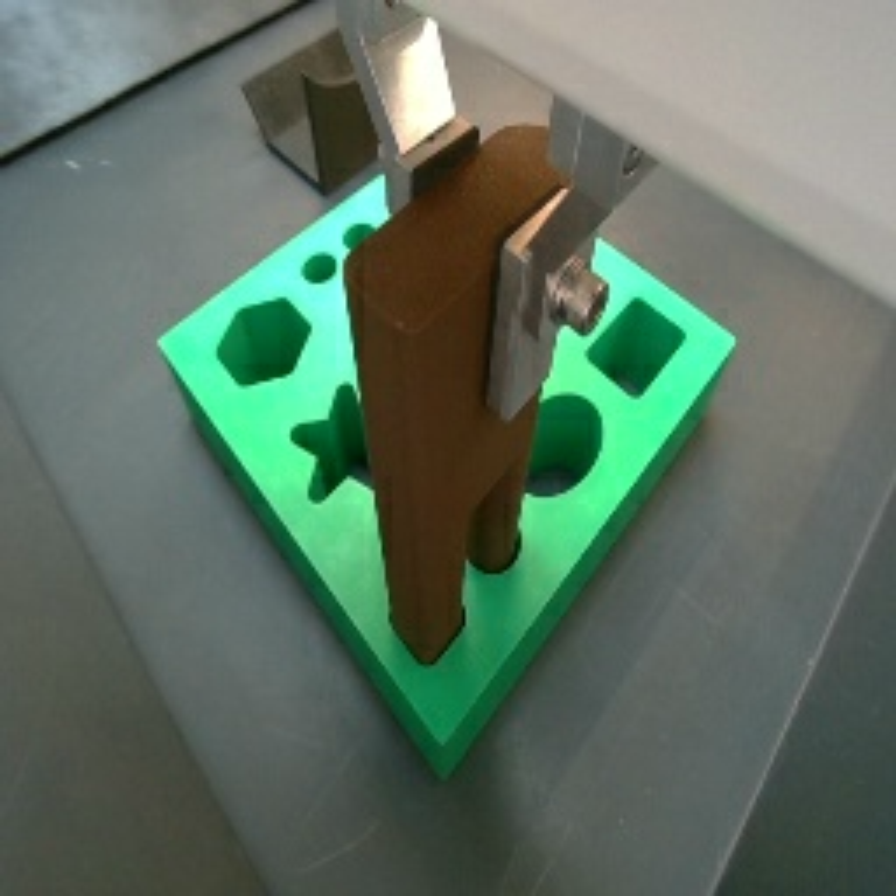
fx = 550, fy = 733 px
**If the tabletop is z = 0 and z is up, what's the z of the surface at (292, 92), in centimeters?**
about 2.2 cm

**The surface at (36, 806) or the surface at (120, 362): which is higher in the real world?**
the surface at (36, 806)

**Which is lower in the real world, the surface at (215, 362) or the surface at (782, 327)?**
the surface at (782, 327)

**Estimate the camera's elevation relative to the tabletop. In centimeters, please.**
about 27.1 cm

